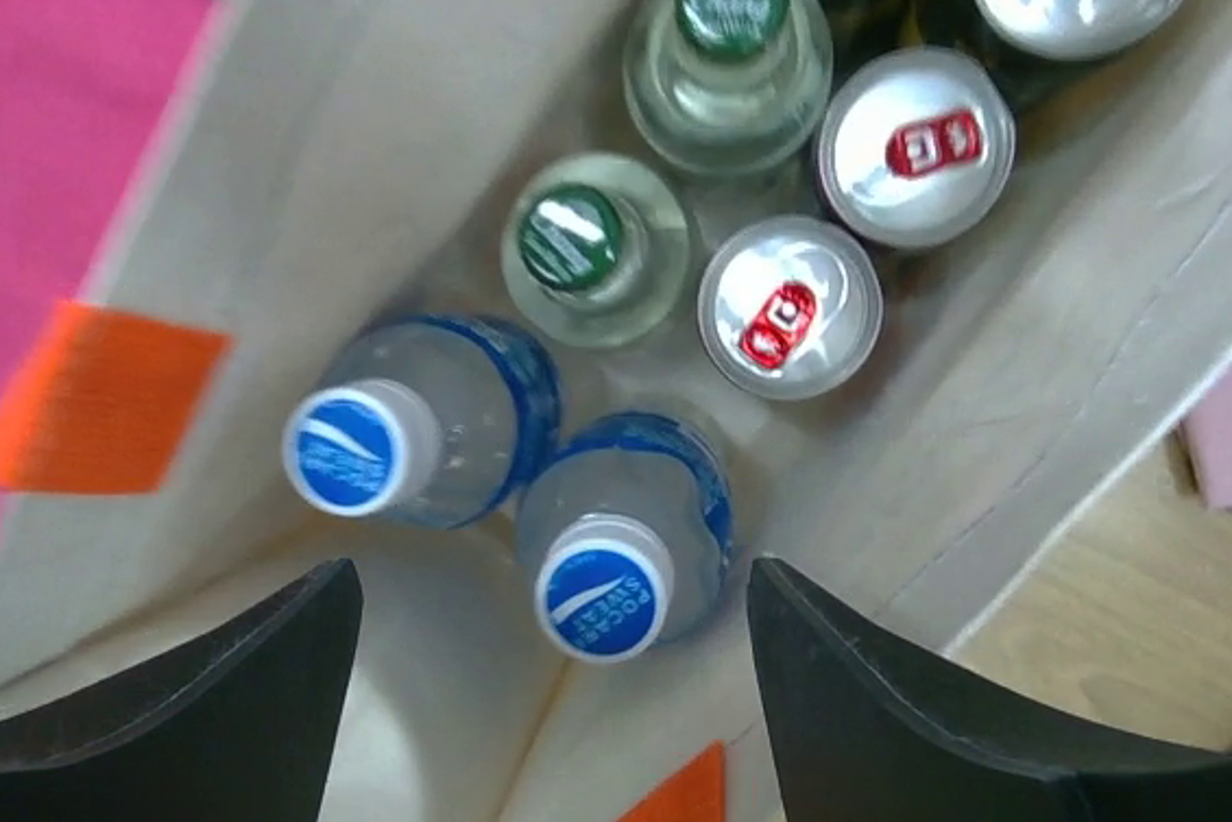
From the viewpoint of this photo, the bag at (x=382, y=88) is 7.0 in away.
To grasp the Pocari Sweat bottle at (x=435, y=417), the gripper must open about 2.2 in.
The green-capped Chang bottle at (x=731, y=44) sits 8.0 in from the camera.
